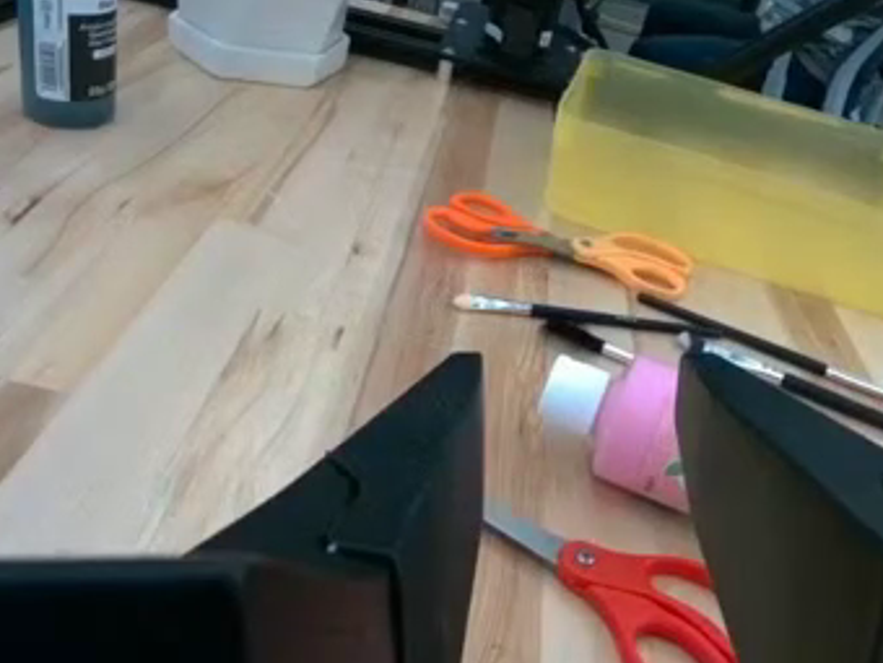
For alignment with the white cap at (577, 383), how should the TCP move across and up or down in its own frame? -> right by 13 millimetres / down by 106 millimetres
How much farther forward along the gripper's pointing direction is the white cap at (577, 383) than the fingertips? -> 192 millimetres
